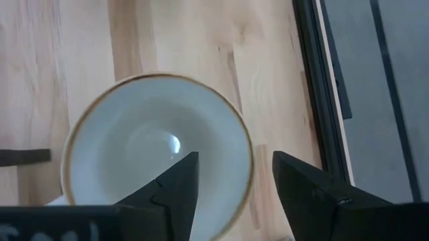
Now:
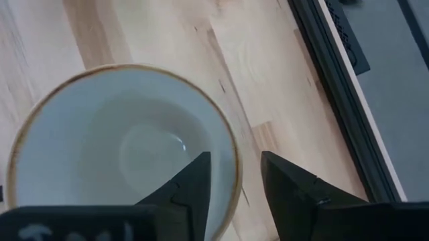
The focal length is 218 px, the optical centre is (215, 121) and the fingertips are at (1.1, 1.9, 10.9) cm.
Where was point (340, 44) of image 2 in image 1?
[335, 89]
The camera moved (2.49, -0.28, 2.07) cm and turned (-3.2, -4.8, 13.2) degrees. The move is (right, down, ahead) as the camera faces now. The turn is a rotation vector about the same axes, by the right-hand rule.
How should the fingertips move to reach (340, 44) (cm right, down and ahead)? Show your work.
In image 1: (335, 89)
Lens distortion: small
With the camera's turn undone = (335, 89) rotated by (3.2, 4.8, -13.2) degrees = (349, 44)
Shift in x = 349 − 340 = 9 px, too small to triangulate
Estimated depth ≈ 24.2 cm
Right of the camera ≈ 14.0 cm
Down from the camera ≈ -8.7 cm
Offset = (right, down, depth) − fingertips = (14.0, -8.7, 24.2) − (1.1, 1.9, 10.9) = (12.9, -10.6, 13.3) cm
Between the fingers? no
